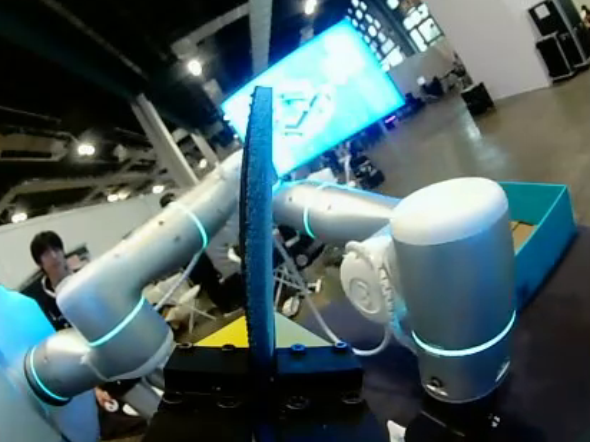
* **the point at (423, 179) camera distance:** 152.3 in.
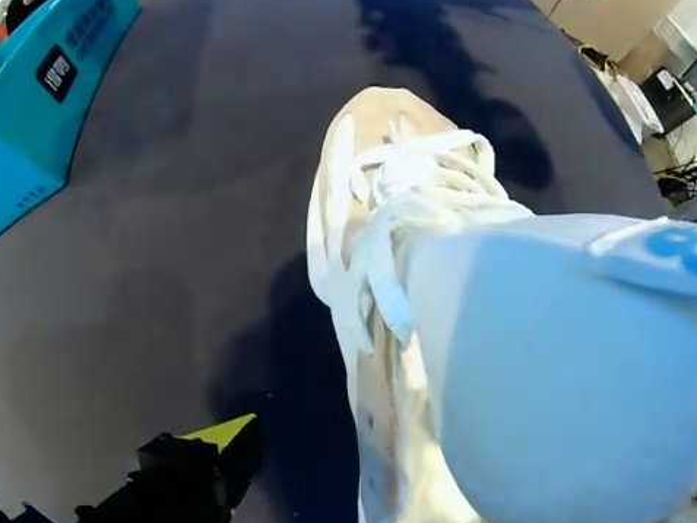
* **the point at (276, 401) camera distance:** 6.3 in.
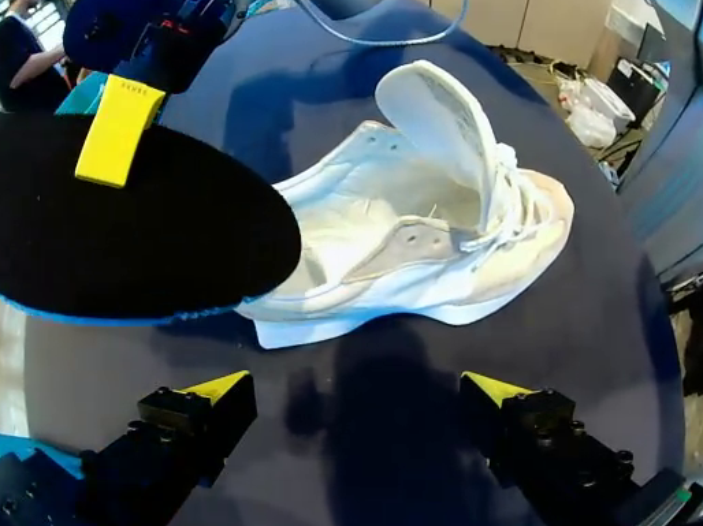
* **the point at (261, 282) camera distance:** 4.0 in.
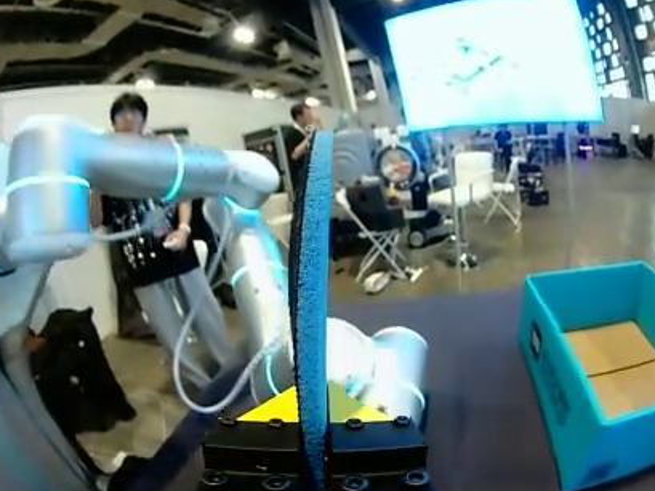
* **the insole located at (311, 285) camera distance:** 3.3 in.
